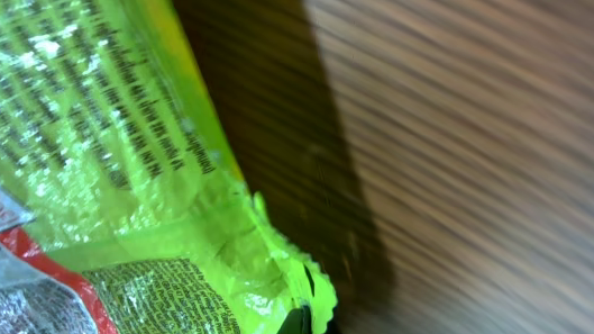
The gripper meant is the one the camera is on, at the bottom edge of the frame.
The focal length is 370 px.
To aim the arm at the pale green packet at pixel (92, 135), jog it 5 cm to the left and 5 cm up.
